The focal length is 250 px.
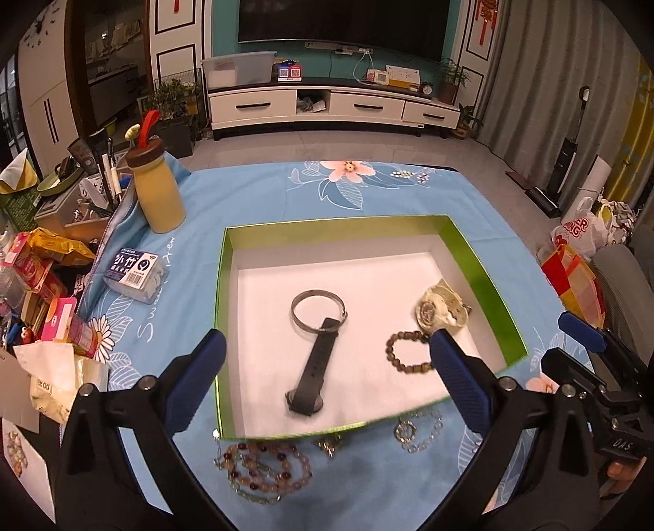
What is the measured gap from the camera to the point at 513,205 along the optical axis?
1.385m

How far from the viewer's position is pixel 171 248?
0.318m

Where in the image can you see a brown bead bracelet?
(409, 351)

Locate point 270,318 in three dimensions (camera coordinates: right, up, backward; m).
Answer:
(-0.062, -0.065, -0.265)

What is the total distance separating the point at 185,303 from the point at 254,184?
254 mm

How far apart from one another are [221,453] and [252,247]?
224 millimetres

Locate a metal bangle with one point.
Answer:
(318, 309)

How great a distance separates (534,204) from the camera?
1.469m

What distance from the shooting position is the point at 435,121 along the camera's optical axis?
1786mm

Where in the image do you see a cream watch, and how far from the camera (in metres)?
(442, 311), 0.241 metres

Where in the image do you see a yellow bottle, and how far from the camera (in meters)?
[157,192], 0.295 meters

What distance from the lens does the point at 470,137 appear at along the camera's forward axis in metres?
2.232

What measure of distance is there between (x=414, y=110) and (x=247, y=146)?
132.8 centimetres

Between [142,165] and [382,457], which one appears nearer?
[382,457]

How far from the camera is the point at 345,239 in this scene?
298mm

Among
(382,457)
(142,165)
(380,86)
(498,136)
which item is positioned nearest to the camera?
(382,457)

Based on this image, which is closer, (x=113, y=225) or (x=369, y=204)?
(x=113, y=225)

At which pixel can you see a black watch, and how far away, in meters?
[313, 368], 0.206 meters

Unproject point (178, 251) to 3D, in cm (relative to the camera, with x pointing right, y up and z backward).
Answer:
(-21.4, 1.1, -31.5)

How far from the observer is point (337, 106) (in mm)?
1573

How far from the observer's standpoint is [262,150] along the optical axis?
1.463 m

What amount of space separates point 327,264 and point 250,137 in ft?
5.406

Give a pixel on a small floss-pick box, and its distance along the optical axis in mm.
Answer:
(135, 274), 245 mm
